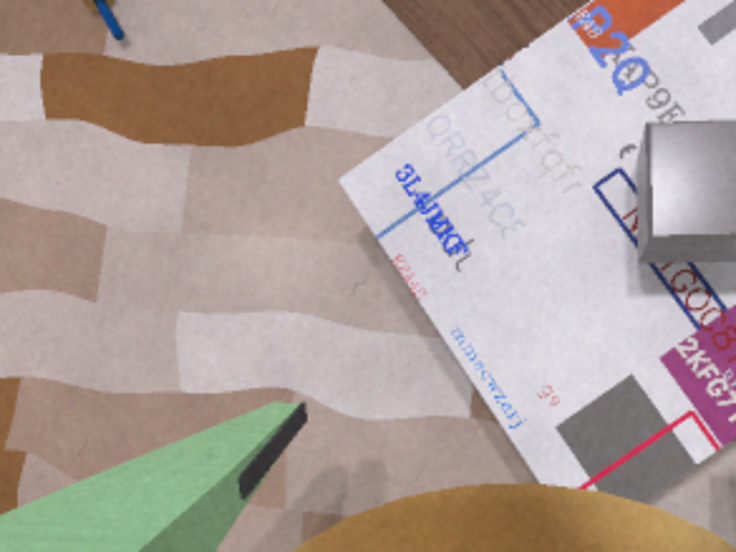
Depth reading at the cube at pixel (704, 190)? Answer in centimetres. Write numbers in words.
twelve centimetres
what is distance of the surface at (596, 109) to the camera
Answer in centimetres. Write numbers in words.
sixteen centimetres
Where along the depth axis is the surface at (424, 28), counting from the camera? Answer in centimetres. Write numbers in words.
twenty-two centimetres
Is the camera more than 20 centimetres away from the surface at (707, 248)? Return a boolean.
false
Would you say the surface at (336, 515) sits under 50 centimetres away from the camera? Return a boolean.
true
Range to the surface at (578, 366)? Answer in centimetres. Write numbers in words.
fifteen centimetres
